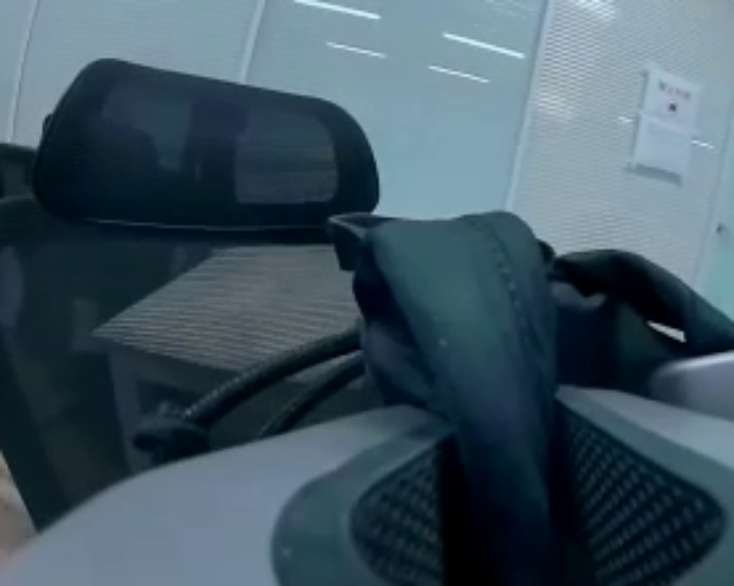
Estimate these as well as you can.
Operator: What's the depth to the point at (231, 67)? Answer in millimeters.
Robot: About 1313 mm.
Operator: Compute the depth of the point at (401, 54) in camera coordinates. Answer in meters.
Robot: The depth is 1.227 m.
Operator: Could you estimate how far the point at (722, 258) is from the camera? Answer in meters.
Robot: That's 1.408 m.
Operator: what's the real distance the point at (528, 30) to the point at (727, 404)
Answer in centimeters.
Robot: Approximately 148.6 cm.
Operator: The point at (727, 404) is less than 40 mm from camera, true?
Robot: no
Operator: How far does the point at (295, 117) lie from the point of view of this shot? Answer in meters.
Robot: The camera is 0.434 m from the point at (295, 117).
